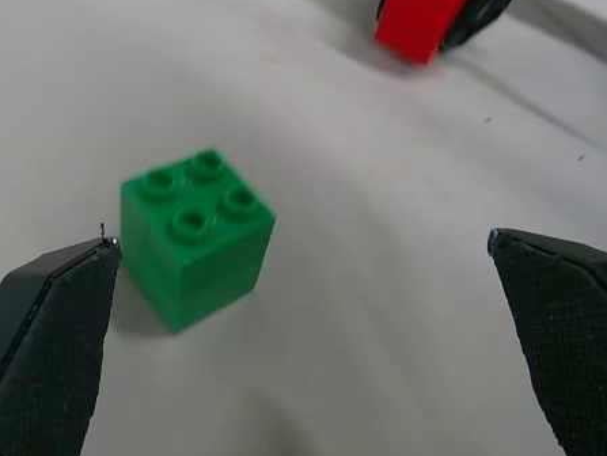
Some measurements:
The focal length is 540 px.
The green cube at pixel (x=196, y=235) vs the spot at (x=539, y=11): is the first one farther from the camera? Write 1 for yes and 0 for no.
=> 0
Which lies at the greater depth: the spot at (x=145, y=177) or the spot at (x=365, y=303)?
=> spot at (x=365, y=303)
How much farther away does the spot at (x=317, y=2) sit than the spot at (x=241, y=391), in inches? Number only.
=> 5.9
